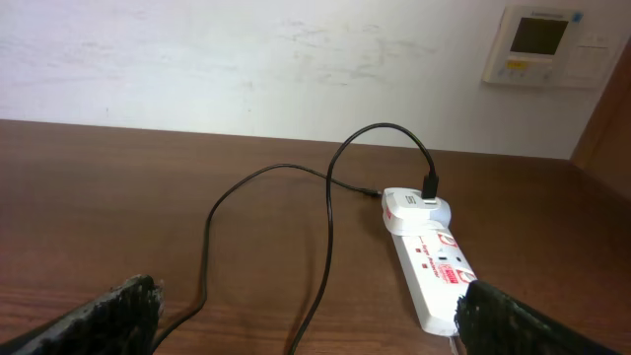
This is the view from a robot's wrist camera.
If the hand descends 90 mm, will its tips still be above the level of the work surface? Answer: Yes
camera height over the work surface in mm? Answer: It's 249 mm up.
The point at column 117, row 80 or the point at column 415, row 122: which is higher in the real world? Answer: The point at column 117, row 80 is higher.
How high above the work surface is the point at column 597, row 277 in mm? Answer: It's 0 mm up.
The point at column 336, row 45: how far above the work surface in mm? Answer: It's 177 mm up.
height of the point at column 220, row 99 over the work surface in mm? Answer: Its height is 68 mm.
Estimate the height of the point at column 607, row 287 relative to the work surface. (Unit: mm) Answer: It's 0 mm up.
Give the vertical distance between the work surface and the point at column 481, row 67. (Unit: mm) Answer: It's 163 mm up.
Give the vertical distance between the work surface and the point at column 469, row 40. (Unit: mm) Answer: Its height is 205 mm.
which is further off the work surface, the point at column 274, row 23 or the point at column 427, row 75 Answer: The point at column 274, row 23 is higher.
